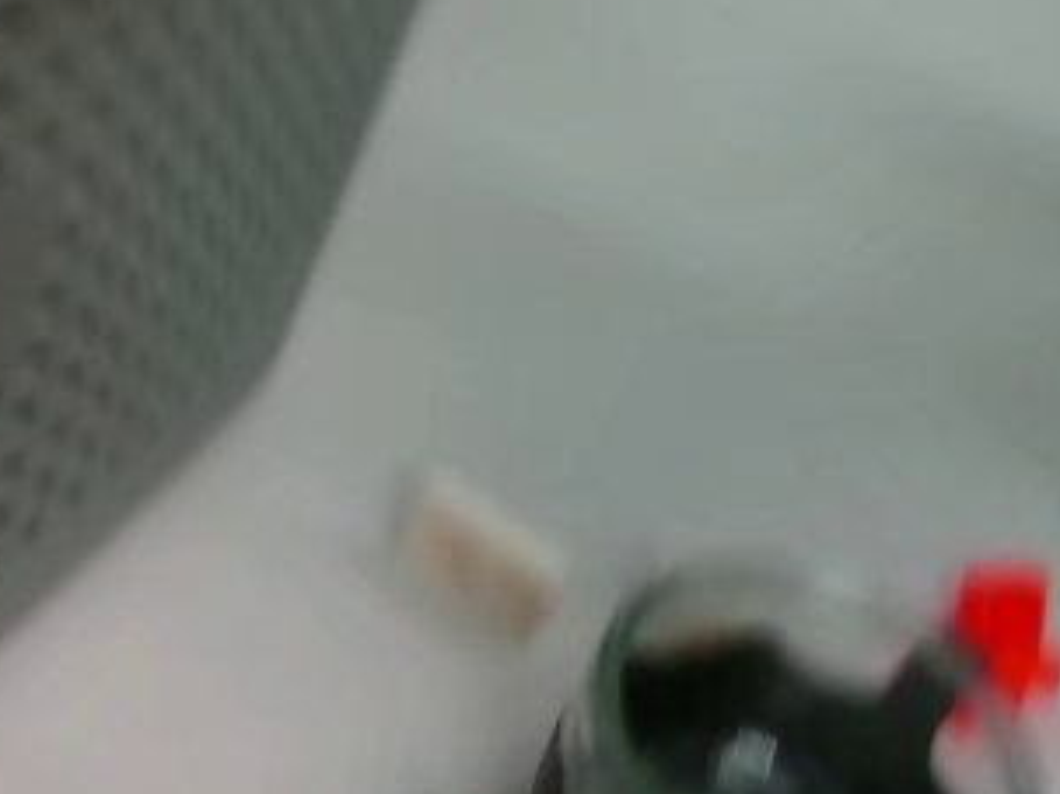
- If a cursor that belongs on the red block at pixel (x=998, y=627) sat on the white block at pixel (x=481, y=547) instead, which way would it be off, right or left?
- Left
- Which way do you tap the red block at pixel (x=998, y=627), left or right in this view, to open the gap between it and the white block at pixel (x=481, y=547)?
- Right
